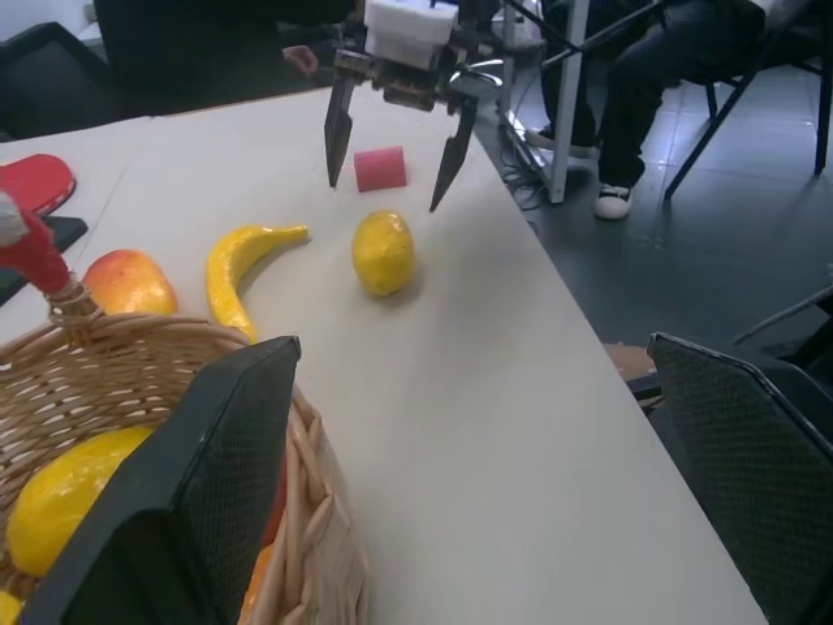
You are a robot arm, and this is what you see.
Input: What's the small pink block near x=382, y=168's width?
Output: 46 millimetres.
